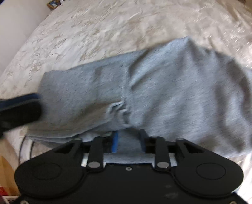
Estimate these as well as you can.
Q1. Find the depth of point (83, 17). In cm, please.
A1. 37.4 centimeters

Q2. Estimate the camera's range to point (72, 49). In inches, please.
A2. 11.5 inches

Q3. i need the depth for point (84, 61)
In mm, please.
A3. 257 millimeters

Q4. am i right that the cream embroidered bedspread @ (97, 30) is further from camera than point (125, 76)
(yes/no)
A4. Yes

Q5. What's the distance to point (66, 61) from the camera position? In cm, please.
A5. 27.5 centimeters

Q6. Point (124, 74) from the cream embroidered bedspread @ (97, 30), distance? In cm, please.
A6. 23.4 centimeters

